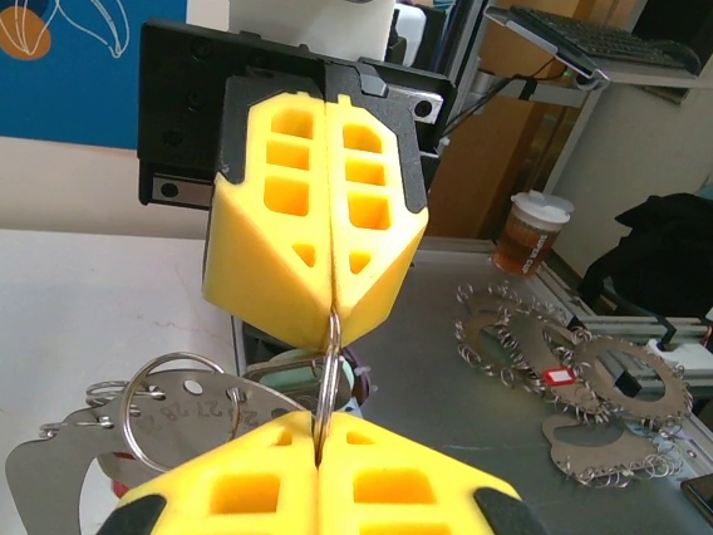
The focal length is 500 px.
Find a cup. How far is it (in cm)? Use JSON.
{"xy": [539, 217], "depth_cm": 78.9}
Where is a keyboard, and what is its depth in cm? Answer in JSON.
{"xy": [600, 42], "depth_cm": 62.7}
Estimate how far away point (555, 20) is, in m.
0.63
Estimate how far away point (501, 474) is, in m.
0.51
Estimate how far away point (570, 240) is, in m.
2.50
